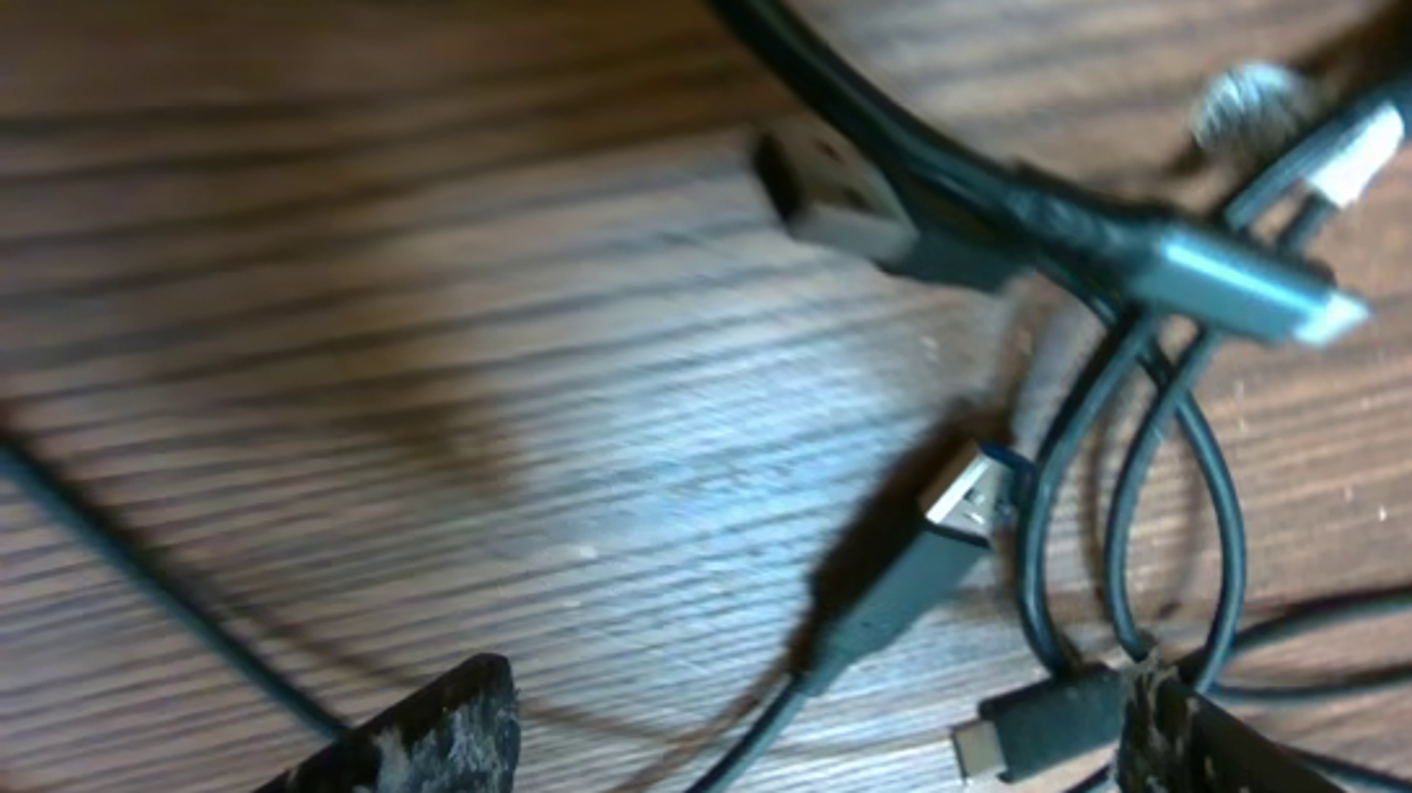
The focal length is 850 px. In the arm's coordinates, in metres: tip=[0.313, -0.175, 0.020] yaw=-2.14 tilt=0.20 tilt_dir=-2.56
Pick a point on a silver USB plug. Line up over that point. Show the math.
Silver USB plug: at (965, 501)
Going straight down, the gripper lands at: (788, 539)
Offset right in the image ≈ 0.024 m
Offset up in the image ≈ 0.007 m
Image right, in the arm's axes = (cos(yaw), sin(yaw)) = (cos(-2.14), sin(-2.14)) = (-0.539, -0.842)
Image up, in the arm's axes = (-sin(yaw), cos(yaw)) = (0.842, -0.539)
Move = offset right × image right + offset up × image up = 0.024 × (-0.539, -0.842) + 0.007 × (0.842, -0.539) = (-0.007, -0.024) m
Target = tip + move = (0.313, -0.175) + (-0.007, -0.024) = (0.306, -0.199) m
Length of the move = √((-0.007)² + (-0.024)²) = 0.025 m
Lined up already (within 0.02 m)? 0.025 ≥ 0.02, so no
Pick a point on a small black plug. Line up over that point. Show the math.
Small black plug: at (1009, 737)
Going straight down, the gripper lands at: (788, 539)
Offset right in the image ≈ 0.035 m
Offset up in the image ≈ -0.039 m
Image right, in the arm's axes = (cos(yaw), sin(yaw)) = (cos(-2.14), sin(-2.14)) = (-0.539, -0.842)
Image up, in the arm's axes = (-sin(yaw), cos(yaw)) = (0.842, -0.539)
Move = offset right × image right + offset up × image up = 0.035 × (-0.539, -0.842) + (-0.039) × (0.842, -0.539) = (-0.052, -0.008) m
Target = tip + move = (0.313, -0.175) + (-0.052, -0.008) = (0.261, -0.183) m
Length of the move = √((-0.052)² + (-0.008)²) = 0.053 m
Lined up already (within 0.02 m)? 0.053 ≥ 0.02, so no
